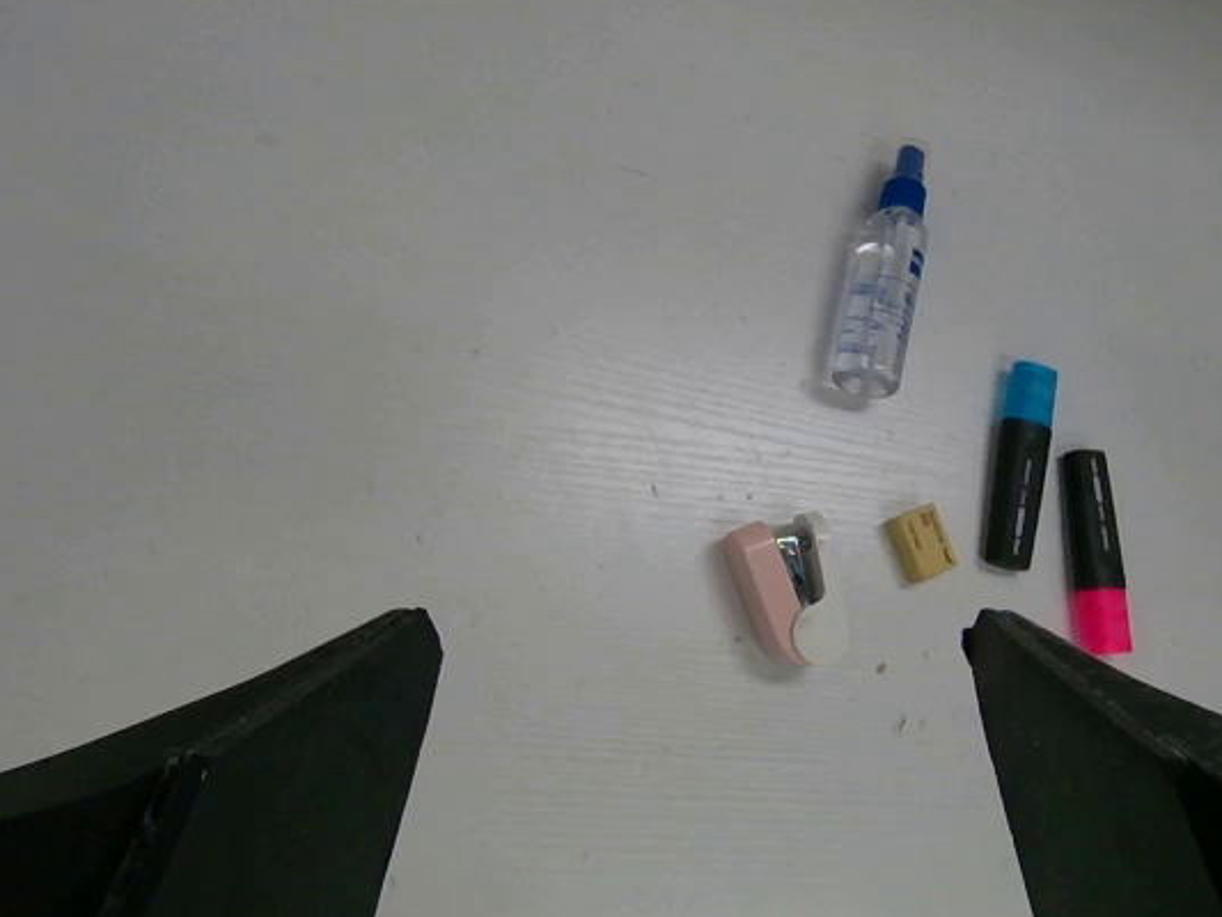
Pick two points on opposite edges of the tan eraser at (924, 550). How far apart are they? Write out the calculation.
Real size ≈ 3.3 cm
Edge pixels: (908, 511), (935, 577)
Size in the image = √((935 - 908)² + (577 - 511)²) = 71 px
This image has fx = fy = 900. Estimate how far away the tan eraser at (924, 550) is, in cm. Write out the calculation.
Distance from the camera = focal length × real size / size in the image = 900 × 3.3 / 71 = 41.8 cm
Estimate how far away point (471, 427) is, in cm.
36.1
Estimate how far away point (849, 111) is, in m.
0.451
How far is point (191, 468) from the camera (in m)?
0.323
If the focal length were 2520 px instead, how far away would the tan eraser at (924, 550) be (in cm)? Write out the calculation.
Distance from the camera = focal length × real size / size in the image = 2520 × 3.3 / 71 = 117.1 cm
